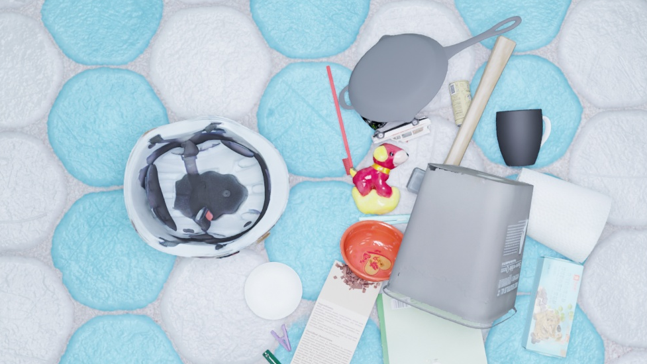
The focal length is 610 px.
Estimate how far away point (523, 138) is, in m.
1.081
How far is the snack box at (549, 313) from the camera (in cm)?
111.1
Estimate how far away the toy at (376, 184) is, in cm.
111.7
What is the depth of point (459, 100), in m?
1.118
